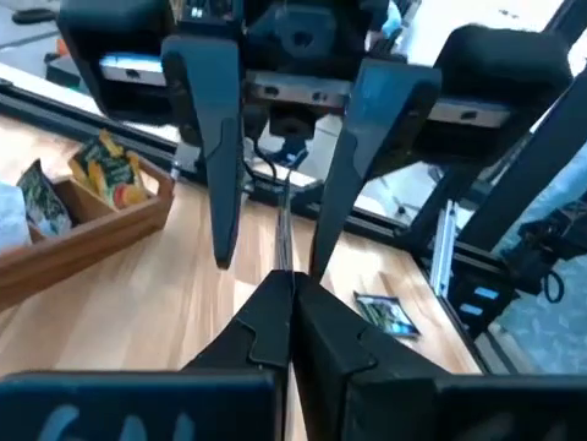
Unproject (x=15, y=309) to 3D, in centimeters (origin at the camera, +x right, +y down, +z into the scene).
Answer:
(-21.7, 6.9, 28.8)

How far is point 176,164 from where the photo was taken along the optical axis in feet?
1.898

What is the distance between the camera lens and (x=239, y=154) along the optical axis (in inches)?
5.73

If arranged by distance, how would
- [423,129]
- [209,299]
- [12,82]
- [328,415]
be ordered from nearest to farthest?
[328,415] → [423,129] → [209,299] → [12,82]

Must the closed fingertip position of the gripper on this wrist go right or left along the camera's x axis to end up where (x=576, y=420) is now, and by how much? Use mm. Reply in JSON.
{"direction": "right", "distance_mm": 26}

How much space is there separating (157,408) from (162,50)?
14.2 centimetres

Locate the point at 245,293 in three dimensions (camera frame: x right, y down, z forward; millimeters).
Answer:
(-53, 79, 427)

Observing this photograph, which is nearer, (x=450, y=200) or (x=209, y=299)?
(x=209, y=299)

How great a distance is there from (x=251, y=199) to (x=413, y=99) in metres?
0.482

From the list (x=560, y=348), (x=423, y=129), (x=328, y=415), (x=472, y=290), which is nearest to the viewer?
(x=328, y=415)

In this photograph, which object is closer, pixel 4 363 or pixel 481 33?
pixel 481 33

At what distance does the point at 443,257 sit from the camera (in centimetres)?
64.2

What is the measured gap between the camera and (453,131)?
195mm

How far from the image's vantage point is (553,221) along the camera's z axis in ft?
2.413

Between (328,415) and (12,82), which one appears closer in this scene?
(328,415)

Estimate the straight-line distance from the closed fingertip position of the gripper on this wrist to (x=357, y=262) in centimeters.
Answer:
49.6

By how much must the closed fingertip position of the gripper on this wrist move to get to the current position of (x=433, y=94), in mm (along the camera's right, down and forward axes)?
(50, -65, 39)

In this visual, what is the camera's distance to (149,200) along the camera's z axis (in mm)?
410

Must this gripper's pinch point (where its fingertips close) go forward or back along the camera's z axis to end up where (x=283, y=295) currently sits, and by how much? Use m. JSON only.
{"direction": "back", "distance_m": 0.022}

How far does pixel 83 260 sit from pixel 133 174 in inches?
4.53

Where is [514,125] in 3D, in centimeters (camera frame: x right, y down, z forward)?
(9.1, -3.9, 17.2)

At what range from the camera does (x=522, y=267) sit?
778mm

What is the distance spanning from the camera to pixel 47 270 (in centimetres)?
30.7

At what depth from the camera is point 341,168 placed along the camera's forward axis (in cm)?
14.4

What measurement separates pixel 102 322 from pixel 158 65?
235 mm

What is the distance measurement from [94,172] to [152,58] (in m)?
0.259

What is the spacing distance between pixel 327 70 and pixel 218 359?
0.140 m
